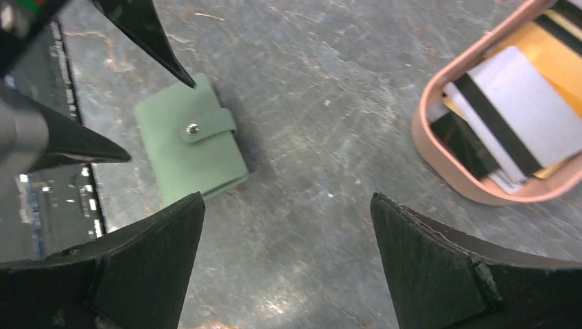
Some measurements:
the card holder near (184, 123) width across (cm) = 8
